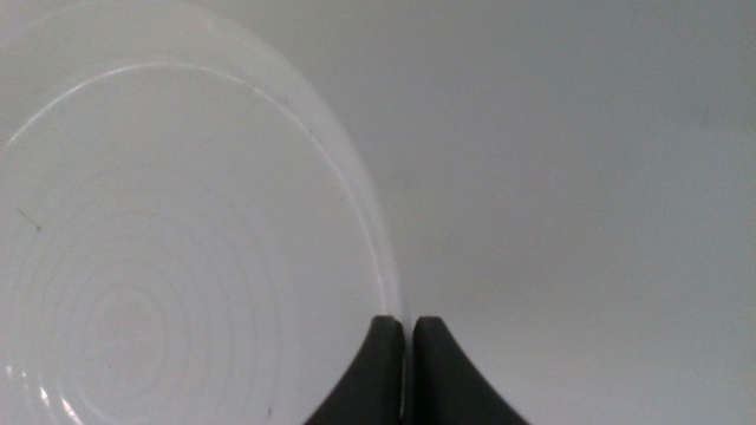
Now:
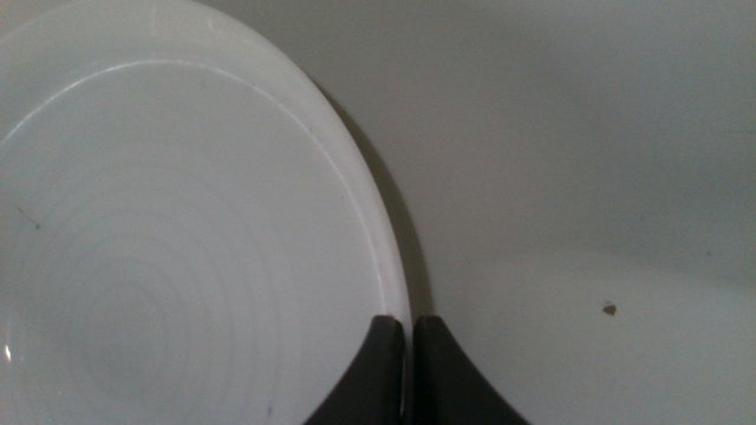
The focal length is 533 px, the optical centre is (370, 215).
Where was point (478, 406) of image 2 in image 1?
on the gripper
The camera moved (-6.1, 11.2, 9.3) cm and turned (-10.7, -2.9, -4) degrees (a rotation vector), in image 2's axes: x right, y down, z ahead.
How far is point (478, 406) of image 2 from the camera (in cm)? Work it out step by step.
In image 1: it moves with the camera, so can't triangulate
Estimated depth ≈ 8.0 cm
